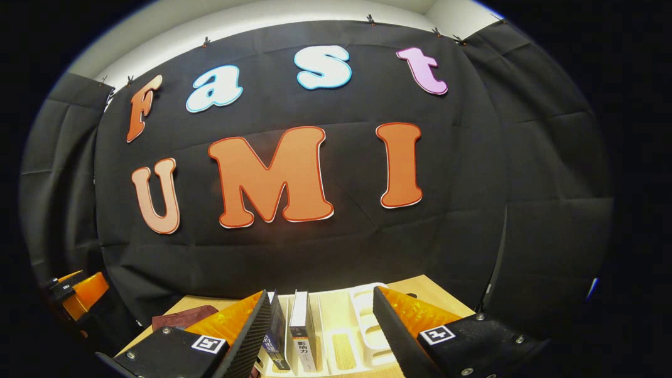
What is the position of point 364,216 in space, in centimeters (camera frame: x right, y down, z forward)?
(8.9, 9.6, 61.3)

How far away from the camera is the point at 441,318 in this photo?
0.08m

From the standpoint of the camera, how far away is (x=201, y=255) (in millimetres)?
559

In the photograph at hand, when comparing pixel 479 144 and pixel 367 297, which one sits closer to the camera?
pixel 367 297

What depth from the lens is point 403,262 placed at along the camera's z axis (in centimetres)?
69.7

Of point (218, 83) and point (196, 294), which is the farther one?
point (196, 294)

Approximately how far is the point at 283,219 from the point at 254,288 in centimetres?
35.5

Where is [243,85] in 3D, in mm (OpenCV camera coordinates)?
(-267, -371, 497)

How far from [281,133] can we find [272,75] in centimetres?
23.0

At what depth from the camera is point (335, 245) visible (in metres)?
0.62

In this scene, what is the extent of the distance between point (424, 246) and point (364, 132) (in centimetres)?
51.3

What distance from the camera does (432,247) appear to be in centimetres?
69.7

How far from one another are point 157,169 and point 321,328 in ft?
2.57

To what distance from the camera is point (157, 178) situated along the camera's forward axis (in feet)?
1.58

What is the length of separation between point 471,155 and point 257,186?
75.8cm

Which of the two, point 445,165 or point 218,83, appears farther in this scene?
point 445,165

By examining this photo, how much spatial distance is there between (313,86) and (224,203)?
47.6cm

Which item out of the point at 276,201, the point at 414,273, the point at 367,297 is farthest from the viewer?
the point at 414,273

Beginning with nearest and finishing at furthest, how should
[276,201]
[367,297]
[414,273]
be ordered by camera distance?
[367,297]
[276,201]
[414,273]

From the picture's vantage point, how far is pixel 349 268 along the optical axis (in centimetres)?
66.2

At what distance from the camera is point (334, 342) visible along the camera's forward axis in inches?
16.00

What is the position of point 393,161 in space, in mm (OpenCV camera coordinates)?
(174, -97, 588)

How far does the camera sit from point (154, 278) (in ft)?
1.63
